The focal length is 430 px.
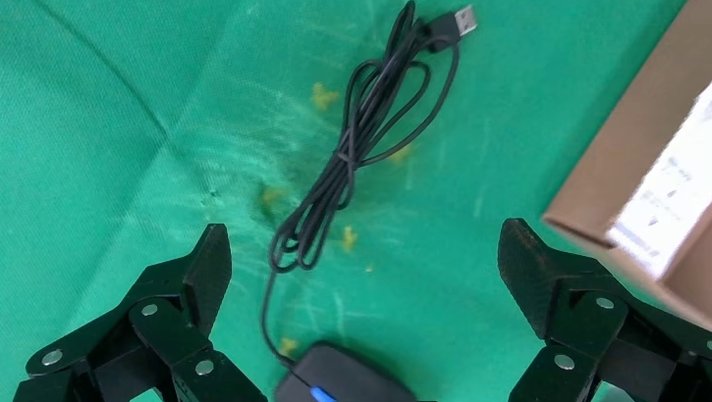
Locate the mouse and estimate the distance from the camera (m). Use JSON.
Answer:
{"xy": [344, 387], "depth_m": 0.292}

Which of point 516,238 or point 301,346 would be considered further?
point 301,346

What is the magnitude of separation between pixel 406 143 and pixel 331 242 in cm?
7.5

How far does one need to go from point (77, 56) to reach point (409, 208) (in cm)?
19.3

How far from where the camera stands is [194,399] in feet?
0.241

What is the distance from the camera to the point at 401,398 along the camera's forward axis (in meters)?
0.313

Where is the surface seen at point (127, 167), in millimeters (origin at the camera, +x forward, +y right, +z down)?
(208, -114, -17)

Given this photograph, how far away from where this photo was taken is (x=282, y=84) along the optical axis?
22.3cm

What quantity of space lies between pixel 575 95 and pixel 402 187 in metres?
0.134

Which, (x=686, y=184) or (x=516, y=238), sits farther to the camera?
(x=686, y=184)

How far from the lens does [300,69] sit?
22.4 centimetres

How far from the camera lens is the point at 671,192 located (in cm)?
35.1

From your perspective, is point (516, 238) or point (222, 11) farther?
point (222, 11)

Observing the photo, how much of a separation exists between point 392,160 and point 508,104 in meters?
0.084

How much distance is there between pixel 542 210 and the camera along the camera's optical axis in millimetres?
311

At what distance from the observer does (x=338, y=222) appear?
0.258m

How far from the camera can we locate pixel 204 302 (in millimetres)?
117

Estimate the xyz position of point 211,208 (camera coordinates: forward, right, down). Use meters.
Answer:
(0.229, -0.079, 0.004)
